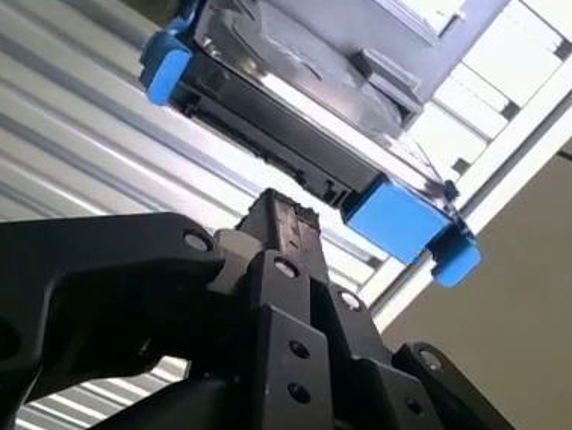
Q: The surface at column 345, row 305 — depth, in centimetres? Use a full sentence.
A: In camera coordinates, the surface at column 345, row 305 has a depth of 12.2 centimetres.
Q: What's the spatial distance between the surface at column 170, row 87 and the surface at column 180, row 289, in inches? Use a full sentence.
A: Between the surface at column 170, row 87 and the surface at column 180, row 289, the distance is 3.0 inches.
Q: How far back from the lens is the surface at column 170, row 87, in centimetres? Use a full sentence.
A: The camera is separated from the surface at column 170, row 87 by 16.0 centimetres.
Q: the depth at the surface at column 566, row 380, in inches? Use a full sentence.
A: The z-distance from the camera to the surface at column 566, row 380 is 62.7 inches.
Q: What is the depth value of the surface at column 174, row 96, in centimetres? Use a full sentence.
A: The estimated depth of the surface at column 174, row 96 from the camera is 17.1 centimetres.
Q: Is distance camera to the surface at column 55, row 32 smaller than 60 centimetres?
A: Yes
